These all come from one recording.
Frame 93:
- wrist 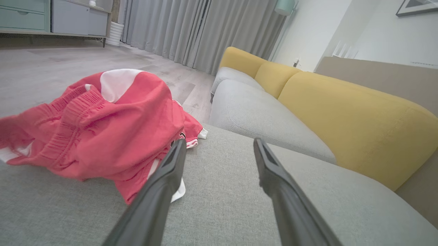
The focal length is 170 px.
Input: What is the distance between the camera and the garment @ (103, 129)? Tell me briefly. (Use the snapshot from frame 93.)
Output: Approximately 15.8 centimetres.
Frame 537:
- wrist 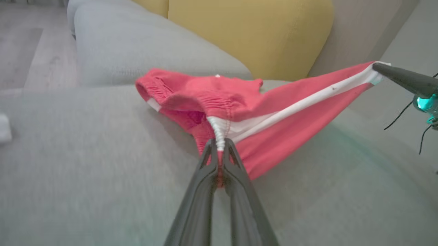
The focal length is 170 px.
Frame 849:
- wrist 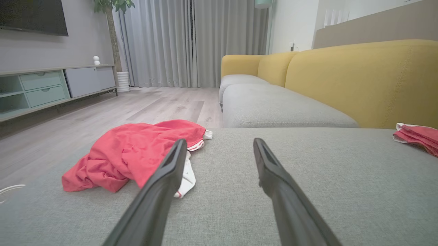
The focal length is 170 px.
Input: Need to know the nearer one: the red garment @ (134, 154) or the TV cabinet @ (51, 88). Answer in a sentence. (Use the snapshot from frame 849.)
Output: The nearer one is the red garment.
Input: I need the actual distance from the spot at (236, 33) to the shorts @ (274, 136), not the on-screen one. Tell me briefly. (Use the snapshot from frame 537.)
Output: Roughly 78.2 centimetres.
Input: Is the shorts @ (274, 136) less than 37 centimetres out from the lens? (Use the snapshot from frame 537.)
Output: Yes.
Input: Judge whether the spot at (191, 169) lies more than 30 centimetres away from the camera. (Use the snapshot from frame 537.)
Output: No.
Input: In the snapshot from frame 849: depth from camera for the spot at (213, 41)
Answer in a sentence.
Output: The camera is 343.1 centimetres from the spot at (213, 41).
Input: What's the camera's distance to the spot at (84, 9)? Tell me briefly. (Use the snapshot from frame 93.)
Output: About 180.9 centimetres.
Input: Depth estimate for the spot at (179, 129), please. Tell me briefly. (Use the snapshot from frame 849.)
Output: About 38.4 centimetres.
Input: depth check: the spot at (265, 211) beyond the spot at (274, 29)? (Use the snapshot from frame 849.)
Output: No.
